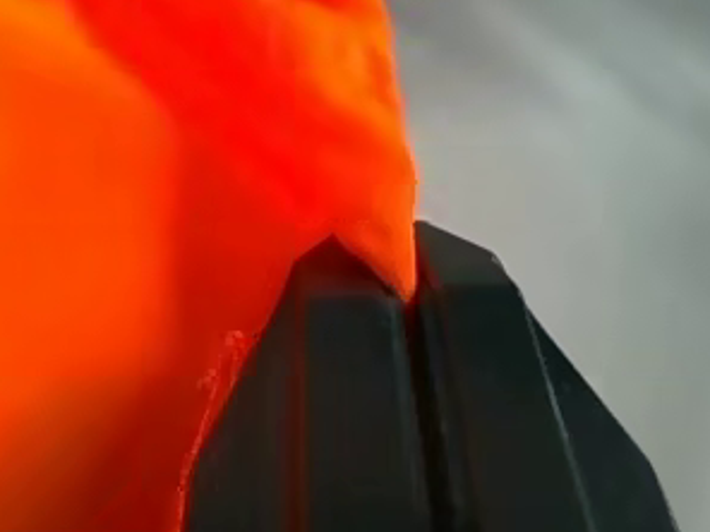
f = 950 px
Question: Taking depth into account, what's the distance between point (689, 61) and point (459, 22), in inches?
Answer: 2.2 inches.

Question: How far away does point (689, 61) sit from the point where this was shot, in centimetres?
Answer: 21.2 centimetres.

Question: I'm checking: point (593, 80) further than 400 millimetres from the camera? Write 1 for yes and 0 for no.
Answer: 0

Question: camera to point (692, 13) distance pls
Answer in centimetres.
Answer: 22.3 centimetres.

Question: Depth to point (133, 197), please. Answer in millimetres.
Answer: 113 millimetres.

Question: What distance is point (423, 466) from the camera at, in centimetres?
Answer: 6.4 centimetres.

